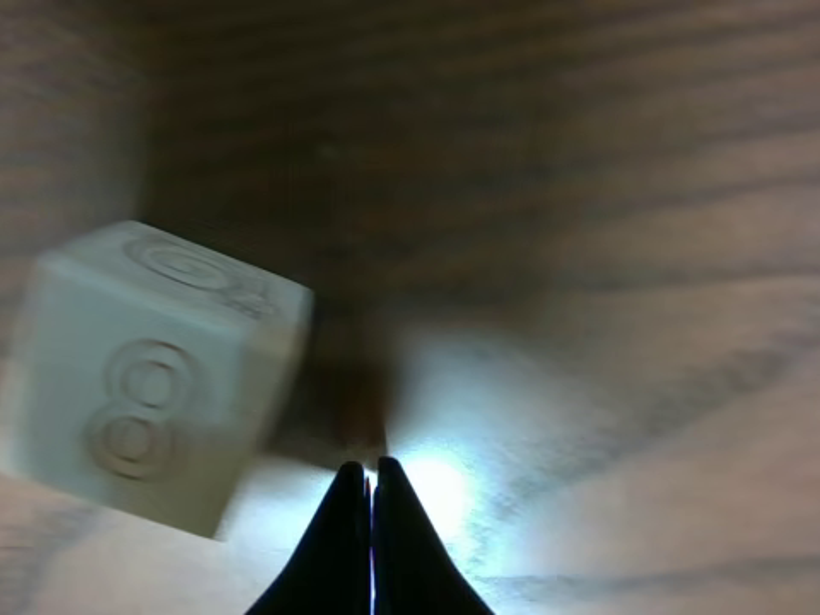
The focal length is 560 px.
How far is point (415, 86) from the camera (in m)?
0.084
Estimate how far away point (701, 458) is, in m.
0.105
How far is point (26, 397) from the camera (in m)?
0.065
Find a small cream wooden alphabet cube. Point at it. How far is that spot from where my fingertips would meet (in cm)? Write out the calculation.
Where the fingertips would meet: pixel (359, 509), depth: about 9.5 cm
Small cream wooden alphabet cube: pixel (163, 332), depth: about 6.3 cm
Forward = object depth - fingertip depth = 6.3 - 9.5 = -3.2 cm
Right of the fingertips: about -2.2 cm
Down from the fingertips: about -3.2 cm
Total distance = sqrt(forward^2 + right^2 + down^2) = sqrt((-3.2)^2 + (-2.2)^2 + (-3.2)^2) = 5.0 cm
